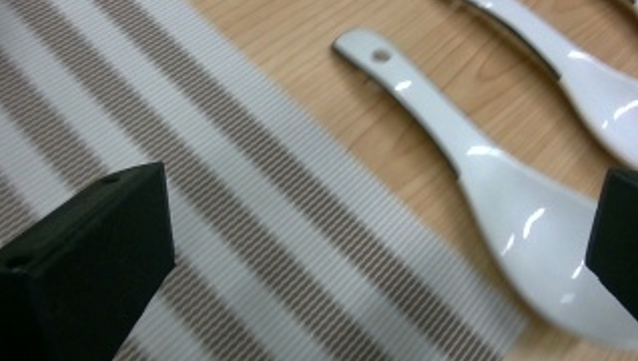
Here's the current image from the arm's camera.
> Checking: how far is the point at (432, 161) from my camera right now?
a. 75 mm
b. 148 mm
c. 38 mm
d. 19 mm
b
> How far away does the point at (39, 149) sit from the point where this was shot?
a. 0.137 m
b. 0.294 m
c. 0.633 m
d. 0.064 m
a
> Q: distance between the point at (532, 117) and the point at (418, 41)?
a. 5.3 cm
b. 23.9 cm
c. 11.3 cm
a
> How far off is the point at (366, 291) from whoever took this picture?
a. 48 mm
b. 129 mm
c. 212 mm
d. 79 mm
b
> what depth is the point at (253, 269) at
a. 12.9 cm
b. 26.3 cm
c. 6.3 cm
a
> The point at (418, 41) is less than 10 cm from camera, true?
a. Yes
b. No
b
